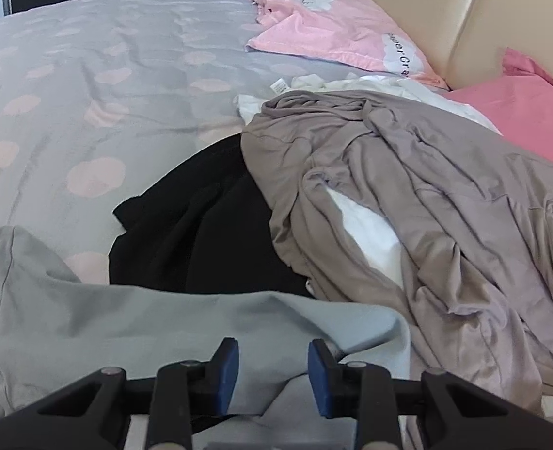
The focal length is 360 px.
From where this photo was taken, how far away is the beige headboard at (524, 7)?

0.509 m

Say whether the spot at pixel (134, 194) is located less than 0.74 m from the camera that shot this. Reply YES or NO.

YES

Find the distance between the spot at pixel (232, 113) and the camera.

0.516 m

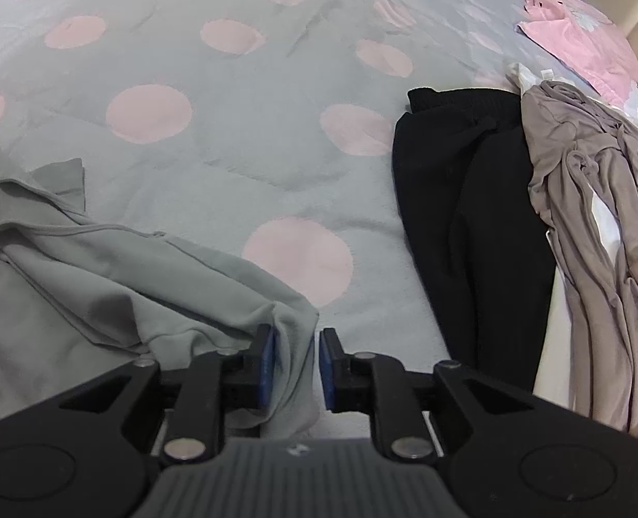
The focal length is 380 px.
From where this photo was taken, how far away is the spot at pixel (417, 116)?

0.338 m

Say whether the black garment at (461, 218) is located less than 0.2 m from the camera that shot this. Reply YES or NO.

NO

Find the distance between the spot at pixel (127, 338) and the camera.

0.164 m

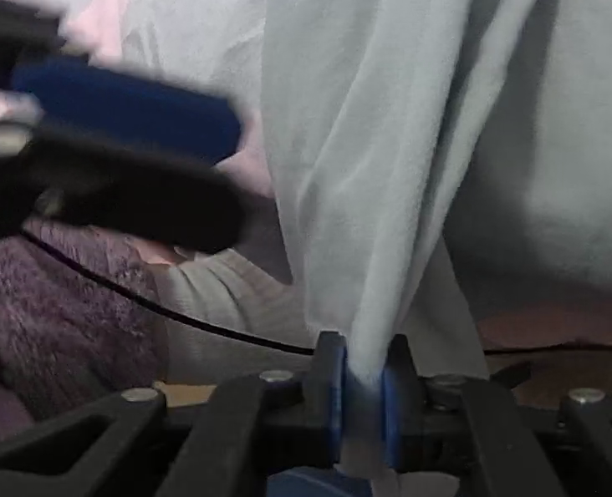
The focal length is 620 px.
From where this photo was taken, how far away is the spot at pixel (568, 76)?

0.161 m

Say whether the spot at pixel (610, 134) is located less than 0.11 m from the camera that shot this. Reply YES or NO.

NO

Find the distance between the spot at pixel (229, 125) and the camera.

0.174 m

